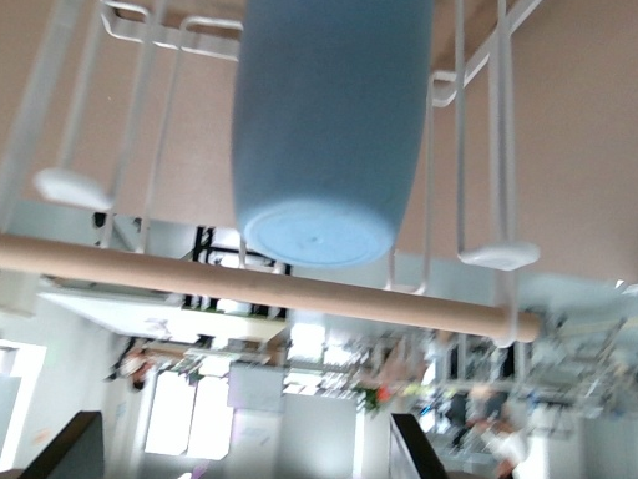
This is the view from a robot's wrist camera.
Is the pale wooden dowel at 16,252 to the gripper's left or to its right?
It's left for the pale wooden dowel at 16,252.
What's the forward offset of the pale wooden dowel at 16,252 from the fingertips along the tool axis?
2.5 cm more.
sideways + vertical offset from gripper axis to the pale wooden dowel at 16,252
It's 9.1 cm left and 5.5 cm up.
